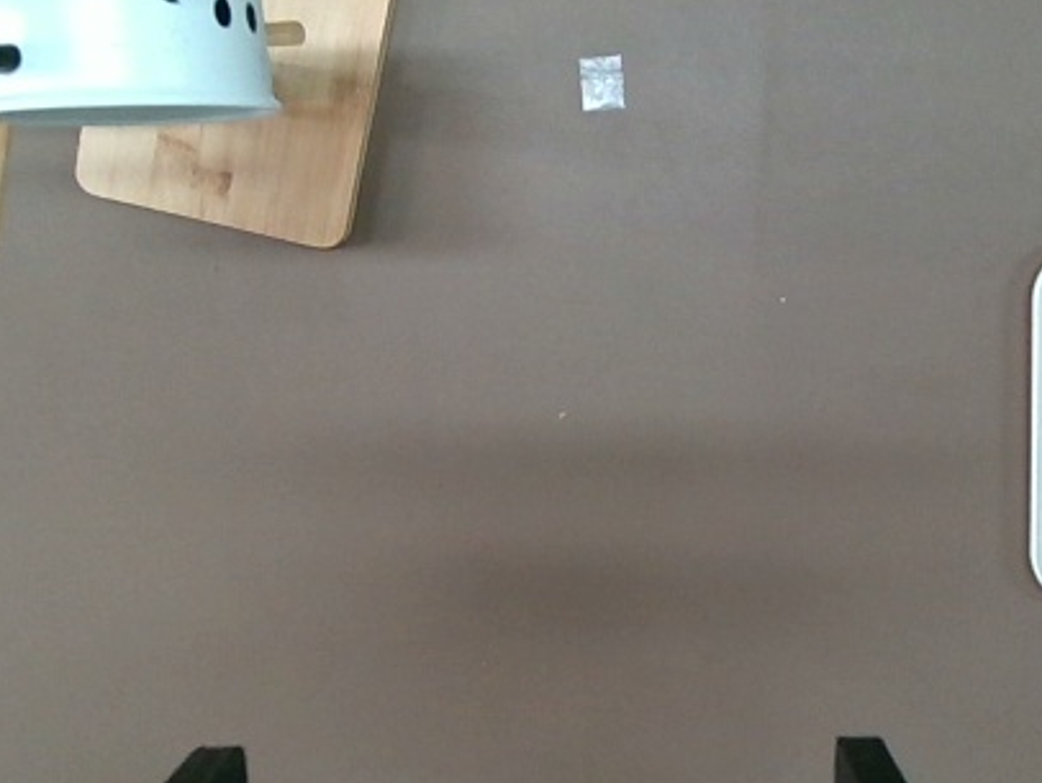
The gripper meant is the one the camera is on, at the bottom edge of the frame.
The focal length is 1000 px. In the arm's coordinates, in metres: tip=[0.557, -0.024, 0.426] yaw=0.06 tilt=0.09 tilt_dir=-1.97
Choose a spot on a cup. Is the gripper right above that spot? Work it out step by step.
Cup: pixel (116, 3)
Spot straight below the gripper: (623, 370)
Gap right in the image ~ -0.139 m
Gap up in the image ~ 0.155 m
Image right, in the arm's axes = (cos(yaw), sin(yaw)) = (cos(0.06), sin(0.06)) = (0.998, 0.060)
Image up, in the arm's axes = (-sin(yaw), cos(yaw)) = (-0.060, 0.998)
Move = gap right * image right + gap up * image up = -0.139 * (0.998, 0.060) + 0.155 * (-0.060, 0.998) = (-0.148, 0.146) m
New position = tip + move = (0.557, -0.024) + (-0.148, 0.146) = (0.409, 0.122) m
Length of the move = sqrt((-0.148)**2 + 0.146**2) = 0.208 m
Lined up (within 0.02 m)? 0.208 >= 0.02, so no
